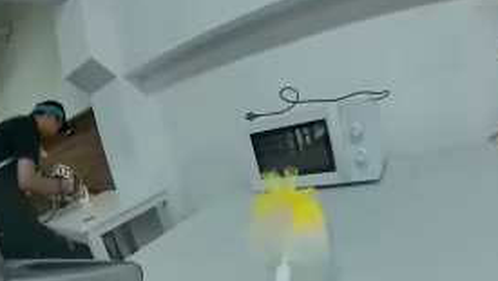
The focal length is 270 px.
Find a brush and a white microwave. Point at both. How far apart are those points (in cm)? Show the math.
Brush: pixel (290, 234), depth ≈ 16.9 cm
White microwave: pixel (330, 144), depth ≈ 77.3 cm
Difference in the image plane ≈ 18.1 cm
Depth difference = 77.3 - 16.9 = 60.4 cm
Total distance = sqrt(difference in the image plane^2 + depth difference^2) = sqrt(18.1^2 + 60.4^2) = 63.1 cm
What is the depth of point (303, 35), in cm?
117.7
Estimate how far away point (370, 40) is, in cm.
106.7
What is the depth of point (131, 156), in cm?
161.7
